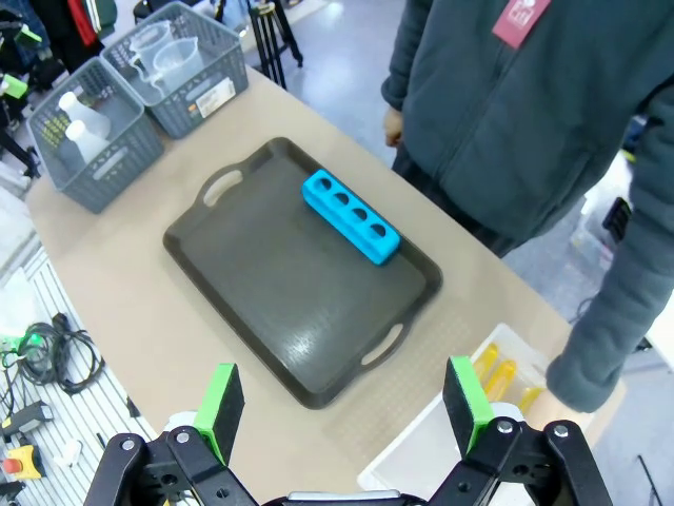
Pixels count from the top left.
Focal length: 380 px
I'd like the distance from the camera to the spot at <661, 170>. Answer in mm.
280

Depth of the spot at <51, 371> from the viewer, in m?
0.670

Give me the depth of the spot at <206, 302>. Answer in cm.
59.6

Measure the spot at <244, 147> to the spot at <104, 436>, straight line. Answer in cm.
66.9

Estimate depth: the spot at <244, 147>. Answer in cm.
68.9

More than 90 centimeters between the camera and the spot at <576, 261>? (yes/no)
yes

